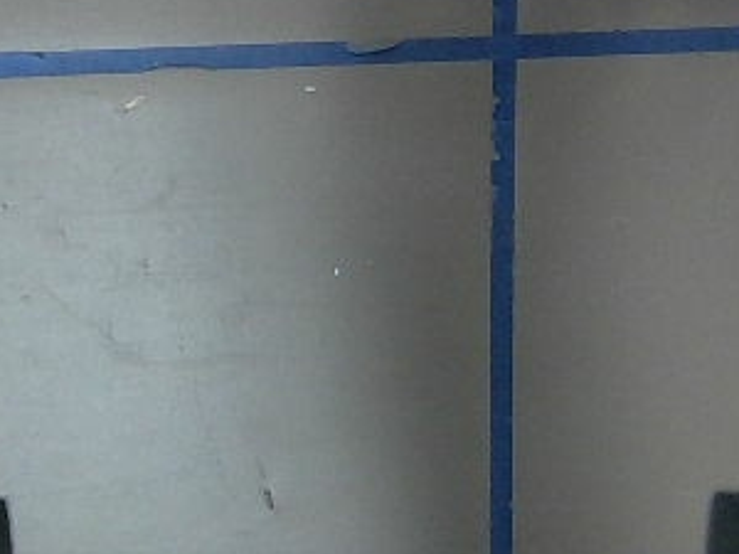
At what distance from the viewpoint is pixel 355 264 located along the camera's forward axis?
0.488 metres

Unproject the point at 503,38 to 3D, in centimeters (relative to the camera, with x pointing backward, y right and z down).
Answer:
(-47.1, 5.4, -9.7)

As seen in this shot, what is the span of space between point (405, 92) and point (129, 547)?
23.3cm

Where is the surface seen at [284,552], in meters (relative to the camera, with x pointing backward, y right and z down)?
(-0.516, -0.038, 0.123)

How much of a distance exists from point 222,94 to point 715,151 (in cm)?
20.6

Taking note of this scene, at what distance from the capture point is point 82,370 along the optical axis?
0.488 metres

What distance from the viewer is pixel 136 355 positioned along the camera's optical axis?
48.8 centimetres

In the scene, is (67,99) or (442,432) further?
(442,432)

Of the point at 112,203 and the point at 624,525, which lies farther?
the point at 624,525

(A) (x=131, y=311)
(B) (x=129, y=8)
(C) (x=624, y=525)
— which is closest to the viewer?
(B) (x=129, y=8)

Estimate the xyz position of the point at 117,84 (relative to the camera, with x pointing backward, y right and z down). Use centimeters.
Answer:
(-46.1, -10.3, -7.8)

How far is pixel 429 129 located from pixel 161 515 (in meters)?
0.205

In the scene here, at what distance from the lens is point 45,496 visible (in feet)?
1.640

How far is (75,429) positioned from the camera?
0.494 meters

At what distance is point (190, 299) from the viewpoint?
485mm

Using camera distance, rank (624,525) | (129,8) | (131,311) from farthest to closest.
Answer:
1. (624,525)
2. (131,311)
3. (129,8)

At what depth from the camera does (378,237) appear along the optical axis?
19.14 inches

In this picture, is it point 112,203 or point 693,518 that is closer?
point 112,203

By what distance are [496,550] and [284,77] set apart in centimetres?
23.0

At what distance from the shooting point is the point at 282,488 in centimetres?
50.9

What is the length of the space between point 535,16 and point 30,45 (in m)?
0.205

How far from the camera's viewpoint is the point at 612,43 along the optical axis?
476 mm

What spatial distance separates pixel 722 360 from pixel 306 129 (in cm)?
20.7
